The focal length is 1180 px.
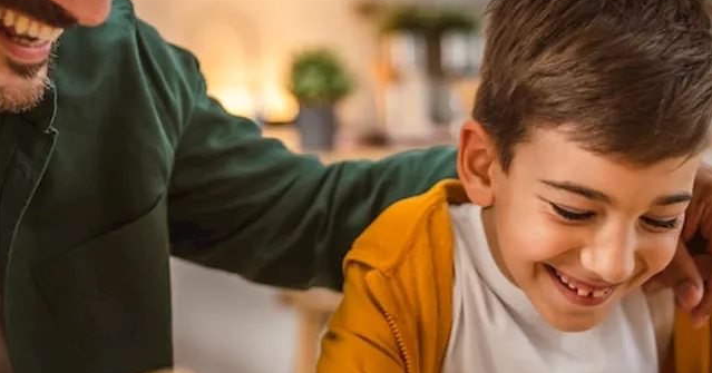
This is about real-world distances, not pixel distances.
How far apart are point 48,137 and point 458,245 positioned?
37 centimetres

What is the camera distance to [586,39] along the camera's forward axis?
93 cm

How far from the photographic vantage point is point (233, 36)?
3383 millimetres

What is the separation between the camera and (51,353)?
1.06 meters

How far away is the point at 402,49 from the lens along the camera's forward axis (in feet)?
10.4

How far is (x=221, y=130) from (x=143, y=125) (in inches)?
5.0

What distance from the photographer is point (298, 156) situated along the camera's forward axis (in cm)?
124

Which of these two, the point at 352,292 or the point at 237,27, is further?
the point at 237,27

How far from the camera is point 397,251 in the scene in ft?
3.25

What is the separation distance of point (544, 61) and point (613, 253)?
166 mm

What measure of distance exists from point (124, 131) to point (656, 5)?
490mm

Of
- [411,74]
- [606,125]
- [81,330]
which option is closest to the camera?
[606,125]

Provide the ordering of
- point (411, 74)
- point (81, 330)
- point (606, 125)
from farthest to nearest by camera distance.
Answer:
point (411, 74) → point (81, 330) → point (606, 125)

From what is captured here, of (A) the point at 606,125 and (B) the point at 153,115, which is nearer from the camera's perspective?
(A) the point at 606,125

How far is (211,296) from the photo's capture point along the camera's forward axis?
104 inches

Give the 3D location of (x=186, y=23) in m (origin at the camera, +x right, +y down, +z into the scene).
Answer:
(-0.48, -0.46, 3.34)

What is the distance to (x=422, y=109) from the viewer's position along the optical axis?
312cm

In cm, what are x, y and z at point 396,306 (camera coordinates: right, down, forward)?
(3, 10, 97)

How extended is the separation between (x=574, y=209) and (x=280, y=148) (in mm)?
430

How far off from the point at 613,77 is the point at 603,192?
0.31 ft

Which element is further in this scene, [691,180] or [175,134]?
[175,134]

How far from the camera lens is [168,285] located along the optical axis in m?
1.16

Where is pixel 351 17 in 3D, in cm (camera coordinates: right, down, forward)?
(-1, -49, 343)
